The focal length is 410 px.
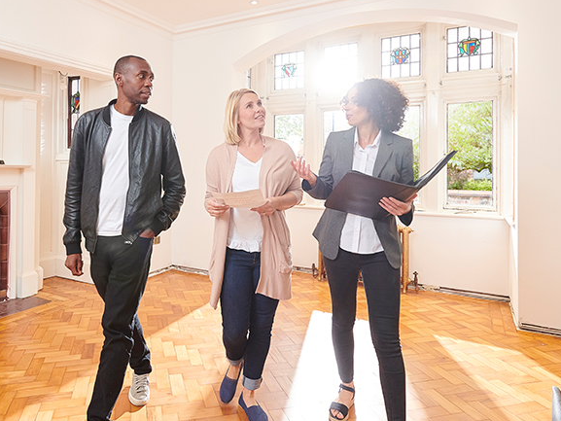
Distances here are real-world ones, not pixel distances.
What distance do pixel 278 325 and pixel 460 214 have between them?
2.83m

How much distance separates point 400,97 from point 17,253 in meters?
4.13

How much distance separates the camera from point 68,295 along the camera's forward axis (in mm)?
4273

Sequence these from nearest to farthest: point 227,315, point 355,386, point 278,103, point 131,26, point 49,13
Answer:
point 227,315 < point 355,386 < point 49,13 < point 131,26 < point 278,103

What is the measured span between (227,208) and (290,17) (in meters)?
3.71

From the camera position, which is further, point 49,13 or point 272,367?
point 49,13

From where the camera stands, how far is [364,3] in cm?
461

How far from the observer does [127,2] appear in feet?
14.9

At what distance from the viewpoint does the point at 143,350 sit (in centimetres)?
232

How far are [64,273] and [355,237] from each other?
4487 millimetres

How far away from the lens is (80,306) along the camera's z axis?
12.8 feet

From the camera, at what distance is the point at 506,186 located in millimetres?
5255

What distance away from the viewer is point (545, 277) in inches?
160

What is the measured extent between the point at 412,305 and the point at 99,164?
380 cm

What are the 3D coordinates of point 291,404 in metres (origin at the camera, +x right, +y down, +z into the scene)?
(0.04, 1.12, 2.42)

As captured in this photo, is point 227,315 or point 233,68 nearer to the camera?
point 227,315

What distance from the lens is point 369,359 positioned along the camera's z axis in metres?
3.17

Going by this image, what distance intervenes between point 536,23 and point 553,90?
623 millimetres

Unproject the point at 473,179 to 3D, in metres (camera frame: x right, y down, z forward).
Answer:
(2.31, -0.39, 5.58)

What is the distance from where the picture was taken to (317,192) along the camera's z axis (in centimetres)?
208

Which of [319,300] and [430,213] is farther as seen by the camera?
[430,213]

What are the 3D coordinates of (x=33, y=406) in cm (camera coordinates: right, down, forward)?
(-141, 112, 214)

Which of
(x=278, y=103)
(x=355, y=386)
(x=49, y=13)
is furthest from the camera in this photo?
(x=278, y=103)
